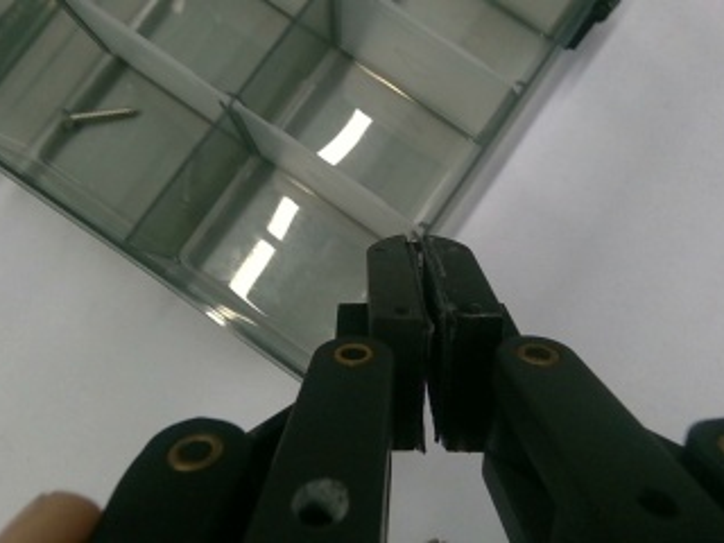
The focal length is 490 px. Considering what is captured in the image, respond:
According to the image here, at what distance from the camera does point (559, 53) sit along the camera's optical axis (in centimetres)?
18.2

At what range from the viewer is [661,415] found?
173 mm

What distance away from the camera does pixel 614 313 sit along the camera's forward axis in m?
0.175

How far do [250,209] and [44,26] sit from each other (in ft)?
0.294

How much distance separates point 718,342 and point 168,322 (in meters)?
0.196

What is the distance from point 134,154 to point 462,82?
11.5 cm

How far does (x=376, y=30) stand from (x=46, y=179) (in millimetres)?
124

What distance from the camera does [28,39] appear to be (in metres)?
0.158

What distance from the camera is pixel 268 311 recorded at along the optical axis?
0.559 ft

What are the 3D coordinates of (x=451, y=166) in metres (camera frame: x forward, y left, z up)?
(0.176, -0.032, 0.038)

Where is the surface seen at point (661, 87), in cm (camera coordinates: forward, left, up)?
(18.3, -11.3, 6.9)

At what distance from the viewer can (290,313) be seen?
0.170 meters

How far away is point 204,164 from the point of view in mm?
143

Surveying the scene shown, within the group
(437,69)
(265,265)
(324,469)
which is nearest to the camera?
(324,469)

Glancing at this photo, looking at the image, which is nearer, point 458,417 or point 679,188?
point 458,417

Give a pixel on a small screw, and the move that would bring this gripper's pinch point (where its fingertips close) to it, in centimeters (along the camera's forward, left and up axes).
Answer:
(100, 116), offset (6.1, 10.3, 5.7)

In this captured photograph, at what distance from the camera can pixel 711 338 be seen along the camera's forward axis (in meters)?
0.175
